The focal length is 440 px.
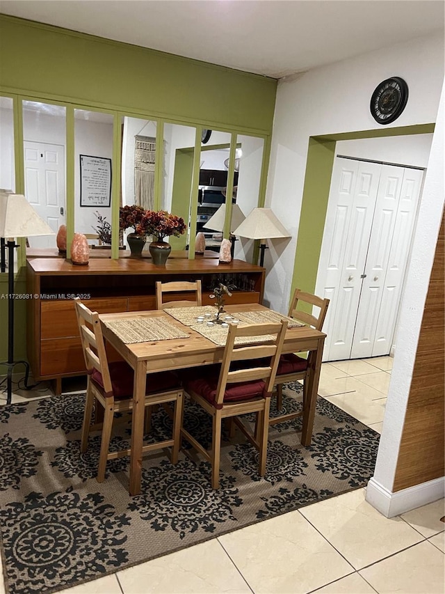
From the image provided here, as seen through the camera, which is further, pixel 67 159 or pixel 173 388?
pixel 67 159

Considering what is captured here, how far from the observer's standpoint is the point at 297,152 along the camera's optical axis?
161 inches

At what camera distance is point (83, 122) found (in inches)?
139

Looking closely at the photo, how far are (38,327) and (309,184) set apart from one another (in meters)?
2.60

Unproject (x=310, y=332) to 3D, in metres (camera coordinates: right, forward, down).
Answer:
(0.58, 2.89, 0.23)

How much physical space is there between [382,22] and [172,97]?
179cm

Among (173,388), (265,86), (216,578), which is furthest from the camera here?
(265,86)

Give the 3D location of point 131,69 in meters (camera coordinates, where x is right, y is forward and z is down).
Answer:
(-0.75, 3.59, -1.86)

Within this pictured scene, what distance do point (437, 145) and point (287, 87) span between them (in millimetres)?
2451

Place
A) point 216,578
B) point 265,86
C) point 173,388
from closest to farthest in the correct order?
point 216,578
point 173,388
point 265,86

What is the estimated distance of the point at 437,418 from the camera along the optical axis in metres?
2.45

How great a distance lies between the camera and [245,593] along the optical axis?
6.16 feet

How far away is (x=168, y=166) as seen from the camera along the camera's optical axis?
3.97 metres

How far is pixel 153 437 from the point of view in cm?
297

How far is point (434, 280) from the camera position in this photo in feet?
7.14

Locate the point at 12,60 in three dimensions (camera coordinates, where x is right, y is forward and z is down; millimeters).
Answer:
(-1526, 3195, -1721)

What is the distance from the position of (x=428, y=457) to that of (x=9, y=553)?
220 centimetres

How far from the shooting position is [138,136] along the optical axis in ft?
12.4

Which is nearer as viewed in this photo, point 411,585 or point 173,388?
point 411,585

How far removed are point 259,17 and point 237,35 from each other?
0.38 metres

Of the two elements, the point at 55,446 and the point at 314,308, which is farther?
the point at 314,308

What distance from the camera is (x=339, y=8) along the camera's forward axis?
2.58 meters

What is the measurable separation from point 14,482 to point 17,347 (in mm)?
1485
